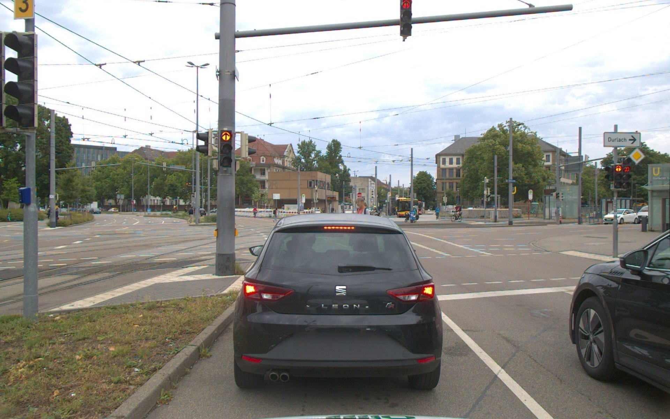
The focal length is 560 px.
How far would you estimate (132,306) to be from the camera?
8219 mm

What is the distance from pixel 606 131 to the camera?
65.7 ft

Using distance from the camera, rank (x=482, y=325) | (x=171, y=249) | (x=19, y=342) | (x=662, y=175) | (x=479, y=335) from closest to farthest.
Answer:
(x=19, y=342)
(x=479, y=335)
(x=482, y=325)
(x=171, y=249)
(x=662, y=175)

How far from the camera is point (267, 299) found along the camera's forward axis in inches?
169

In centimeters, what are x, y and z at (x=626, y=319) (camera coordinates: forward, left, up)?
(473, -240, -90)

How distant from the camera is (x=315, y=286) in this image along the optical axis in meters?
4.15

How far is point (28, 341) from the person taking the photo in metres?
6.15

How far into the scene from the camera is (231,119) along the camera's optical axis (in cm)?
1292

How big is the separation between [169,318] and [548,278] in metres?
9.54

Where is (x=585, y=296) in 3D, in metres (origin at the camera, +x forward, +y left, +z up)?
(5.66, -2.46, -0.87)

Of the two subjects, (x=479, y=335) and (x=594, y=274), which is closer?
(x=594, y=274)

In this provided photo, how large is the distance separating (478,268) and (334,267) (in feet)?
39.8

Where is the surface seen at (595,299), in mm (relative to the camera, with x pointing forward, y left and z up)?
(5375, -2430, -844)

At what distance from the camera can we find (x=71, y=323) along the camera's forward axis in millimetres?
6953

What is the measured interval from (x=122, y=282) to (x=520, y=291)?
8335 millimetres

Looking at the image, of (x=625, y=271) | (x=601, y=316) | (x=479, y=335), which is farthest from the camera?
(x=479, y=335)

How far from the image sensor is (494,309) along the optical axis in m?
8.96

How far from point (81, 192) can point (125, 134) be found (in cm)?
4616

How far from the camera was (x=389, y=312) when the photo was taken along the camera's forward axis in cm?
425

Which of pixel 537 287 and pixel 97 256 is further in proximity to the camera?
pixel 97 256

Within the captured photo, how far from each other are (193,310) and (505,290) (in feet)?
20.7

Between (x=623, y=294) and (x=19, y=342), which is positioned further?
(x=19, y=342)

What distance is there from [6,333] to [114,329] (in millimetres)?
1204
